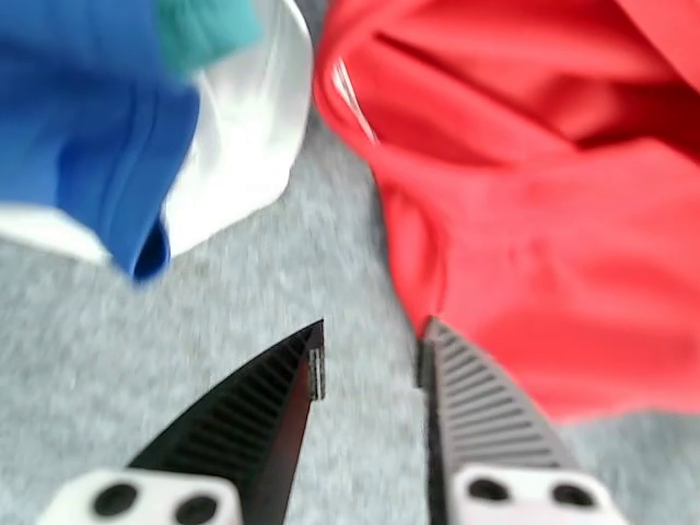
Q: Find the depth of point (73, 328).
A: ~19.2cm
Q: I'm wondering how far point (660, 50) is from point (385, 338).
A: ~12.3cm
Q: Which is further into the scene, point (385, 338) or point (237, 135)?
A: point (385, 338)
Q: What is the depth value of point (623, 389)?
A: ~18.1cm
